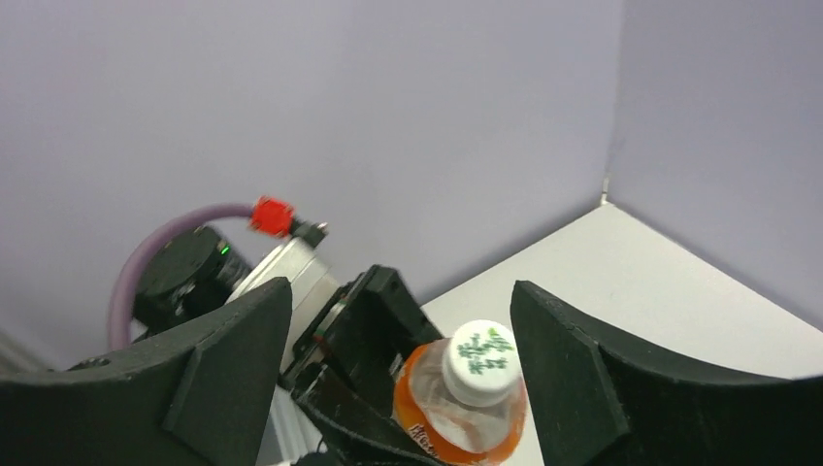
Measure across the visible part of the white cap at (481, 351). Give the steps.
Physical size ≈ 3.4 cm
Opposite edges: (481, 320), (481, 407)
Size in pixels = 407 - 320 = 87 px
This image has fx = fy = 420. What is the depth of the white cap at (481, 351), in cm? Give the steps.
Depth = focal length * physical size / size in pixels = 420 * 3.4 / 87 = 16.4 cm
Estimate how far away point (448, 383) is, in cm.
17.1
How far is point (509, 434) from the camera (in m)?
0.190
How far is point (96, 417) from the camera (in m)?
0.057
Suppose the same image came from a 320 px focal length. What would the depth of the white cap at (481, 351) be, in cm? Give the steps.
Depth = focal length * physical size / size in pixels = 320 * 3.4 / 87 = 12.5 cm
